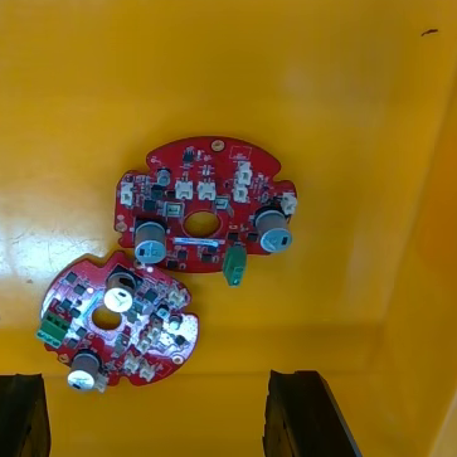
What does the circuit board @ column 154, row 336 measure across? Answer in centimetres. 8.4
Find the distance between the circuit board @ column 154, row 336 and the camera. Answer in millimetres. 285
